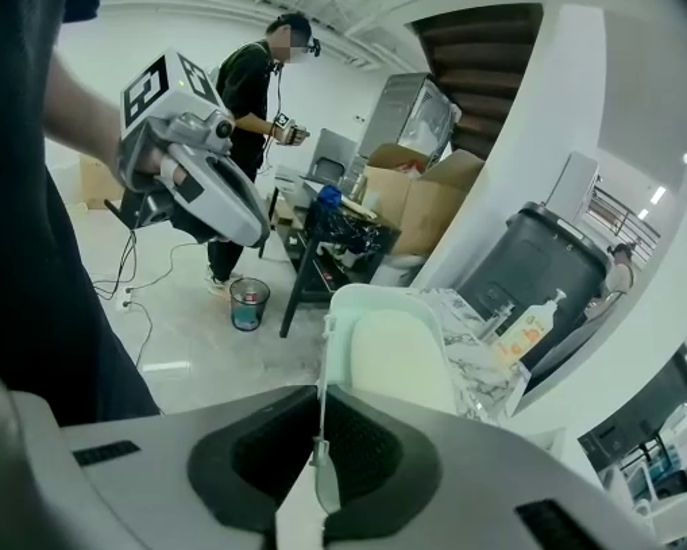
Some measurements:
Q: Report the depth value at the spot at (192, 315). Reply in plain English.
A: Estimated at 105.3 centimetres.
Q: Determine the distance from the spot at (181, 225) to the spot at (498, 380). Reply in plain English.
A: ~88.6 centimetres
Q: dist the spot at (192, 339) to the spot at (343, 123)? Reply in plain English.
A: Somewhere around 343.8 centimetres.
